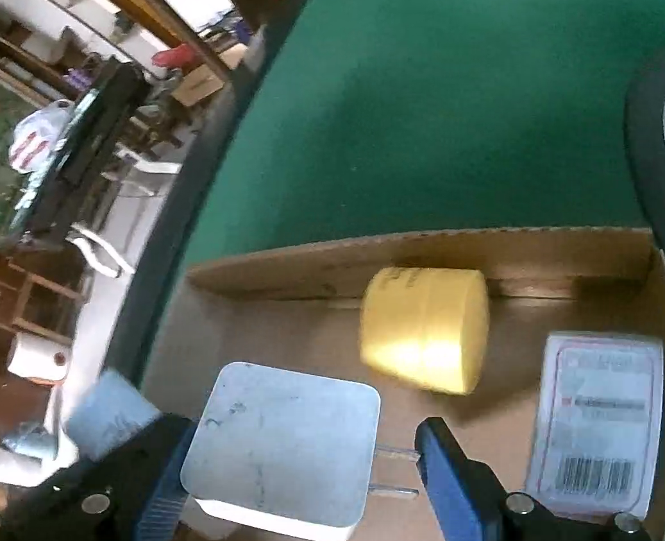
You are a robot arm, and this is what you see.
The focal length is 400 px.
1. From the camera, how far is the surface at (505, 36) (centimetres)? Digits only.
18.7
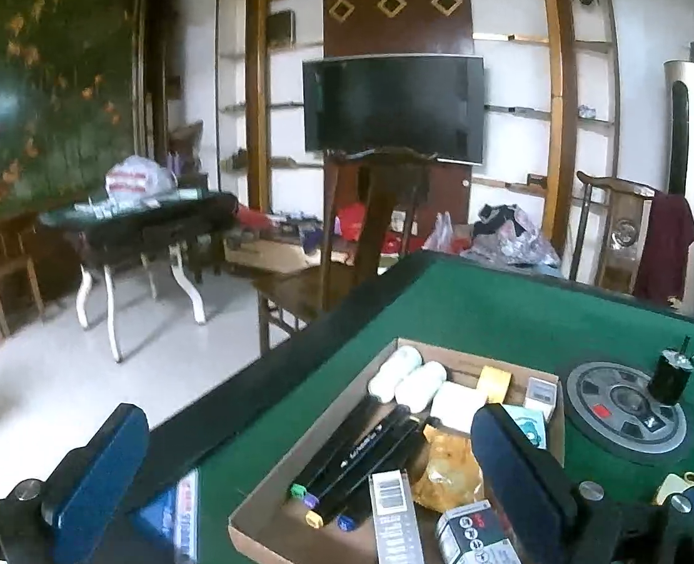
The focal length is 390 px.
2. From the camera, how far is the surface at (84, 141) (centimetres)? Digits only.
215.4
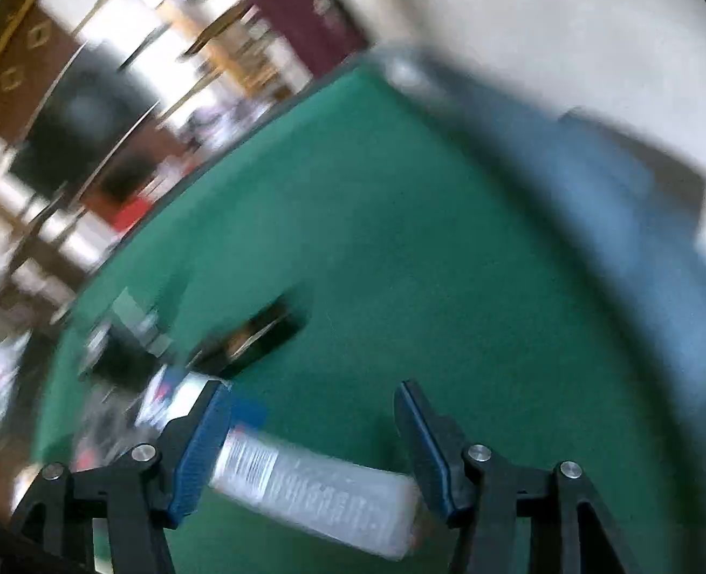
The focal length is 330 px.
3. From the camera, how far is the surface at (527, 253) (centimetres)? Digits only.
14.3
